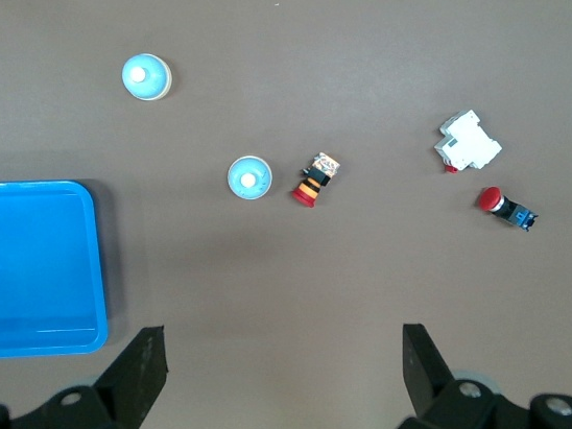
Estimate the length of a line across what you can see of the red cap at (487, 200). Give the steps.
True size: about 3.6 cm
Endpoints: (483, 208), (497, 188)
Apparent size = sqrt((497 - 483)^2 + (208 - 188)^2) = 24 px
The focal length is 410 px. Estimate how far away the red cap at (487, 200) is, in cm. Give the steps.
Depth = focal length * true size / apparent size = 410 * 3.6 / 24 = 61.5 cm
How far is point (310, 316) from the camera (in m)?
0.636
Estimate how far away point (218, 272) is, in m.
0.622
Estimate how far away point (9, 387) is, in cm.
64.4
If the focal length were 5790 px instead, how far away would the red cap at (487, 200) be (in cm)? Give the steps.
Depth = focal length * true size / apparent size = 5790 * 3.6 / 24 = 868.5 cm
